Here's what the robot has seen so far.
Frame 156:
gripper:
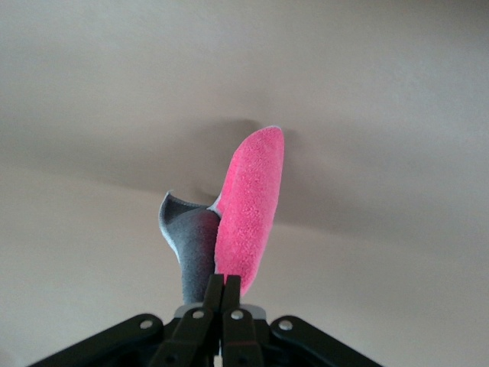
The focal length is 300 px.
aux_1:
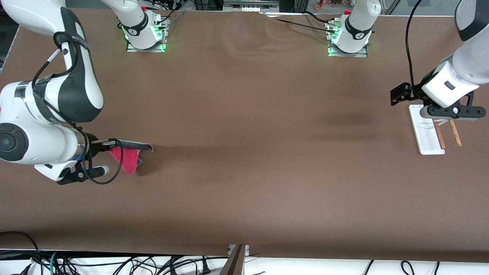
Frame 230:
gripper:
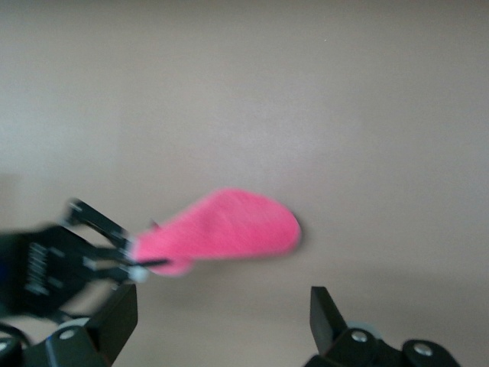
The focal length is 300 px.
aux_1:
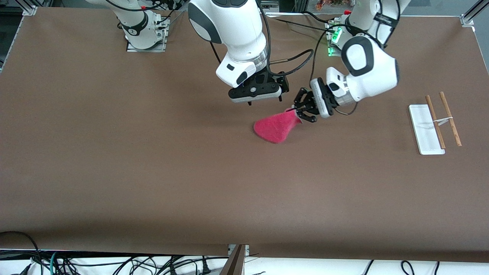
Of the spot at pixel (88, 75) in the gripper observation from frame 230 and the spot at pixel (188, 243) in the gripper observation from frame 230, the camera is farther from the spot at pixel (88, 75) in the gripper observation from frame 230.
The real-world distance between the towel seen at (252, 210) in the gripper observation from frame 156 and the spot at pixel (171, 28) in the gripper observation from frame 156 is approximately twenty-six centimetres.
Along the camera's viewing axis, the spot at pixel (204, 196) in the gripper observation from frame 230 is fifty-five centimetres out.
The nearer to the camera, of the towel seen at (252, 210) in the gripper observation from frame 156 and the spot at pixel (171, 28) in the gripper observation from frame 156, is the towel seen at (252, 210) in the gripper observation from frame 156.
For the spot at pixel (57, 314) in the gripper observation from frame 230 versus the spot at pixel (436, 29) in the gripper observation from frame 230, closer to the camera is the spot at pixel (57, 314) in the gripper observation from frame 230.
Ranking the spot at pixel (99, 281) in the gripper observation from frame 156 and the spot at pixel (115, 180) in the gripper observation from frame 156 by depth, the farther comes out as the spot at pixel (99, 281) in the gripper observation from frame 156.
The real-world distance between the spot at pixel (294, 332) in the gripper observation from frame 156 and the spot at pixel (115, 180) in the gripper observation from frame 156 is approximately thirty-eight centimetres.
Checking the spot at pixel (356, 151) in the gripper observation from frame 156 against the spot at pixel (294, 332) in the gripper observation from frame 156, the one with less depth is the spot at pixel (294, 332) in the gripper observation from frame 156.
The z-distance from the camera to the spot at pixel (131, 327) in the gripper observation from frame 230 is fourteen centimetres.
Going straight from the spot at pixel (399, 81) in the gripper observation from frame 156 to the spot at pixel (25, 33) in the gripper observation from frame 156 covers forty-six centimetres.
